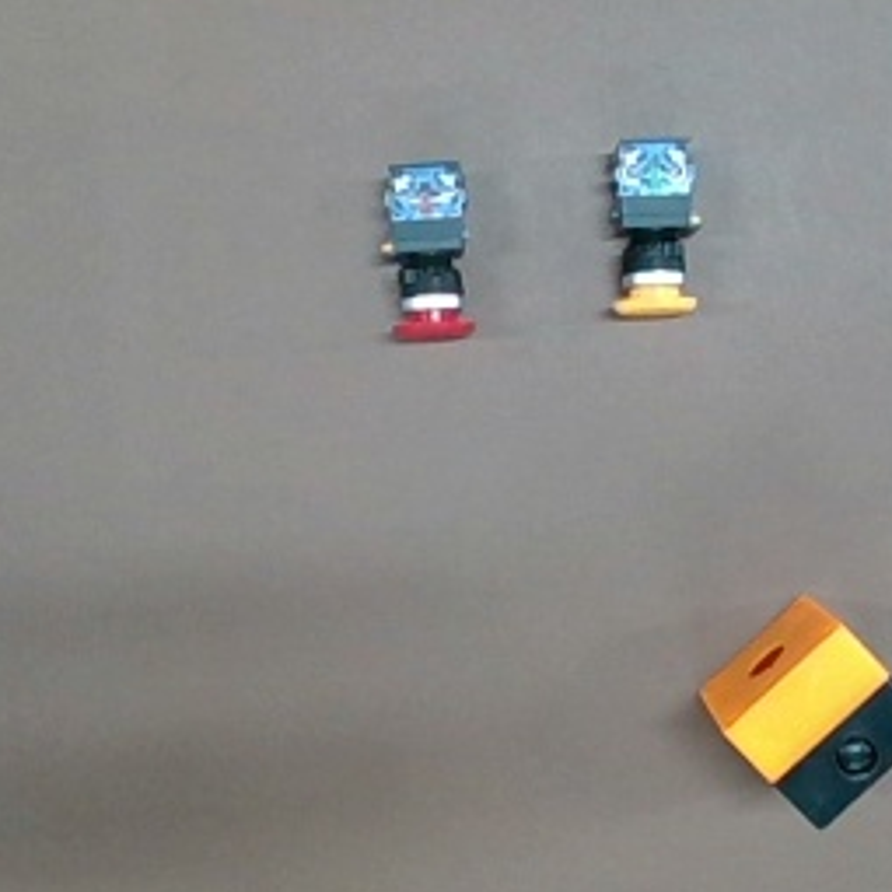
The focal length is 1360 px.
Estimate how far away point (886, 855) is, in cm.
68.0
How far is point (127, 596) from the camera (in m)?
0.662
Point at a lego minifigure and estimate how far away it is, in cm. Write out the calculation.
Position in the image: (425, 197)
Opposite edges: (422, 162), (431, 340)
Span in pixels = √((431 - 422)² + (340 - 162)²) = 178 px
True span ≈ 8.0 cm
Distance from the camera = focal length × true span / span in pixels = 1360 × 8.0 / 178 = 61.1 cm
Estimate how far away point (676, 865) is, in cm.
68.1
